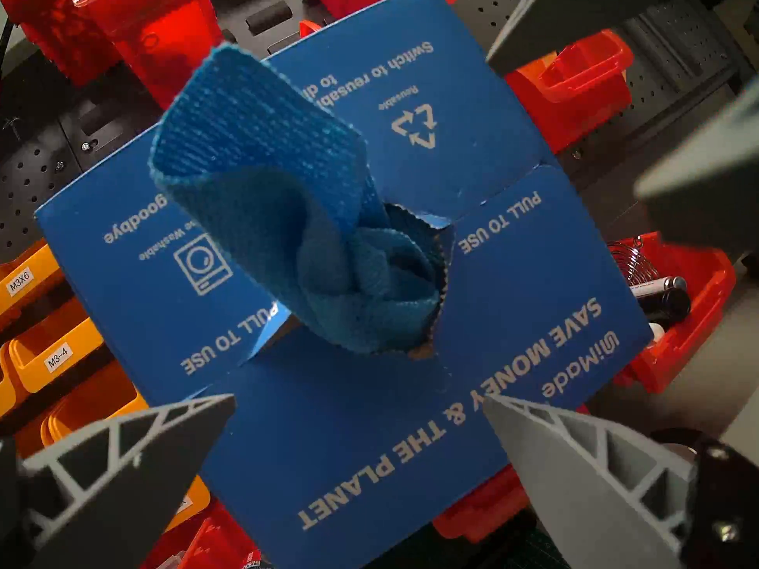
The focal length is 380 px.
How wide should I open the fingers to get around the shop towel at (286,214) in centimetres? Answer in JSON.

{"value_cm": 4.4}

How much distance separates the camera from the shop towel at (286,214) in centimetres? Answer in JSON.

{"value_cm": 9.1}

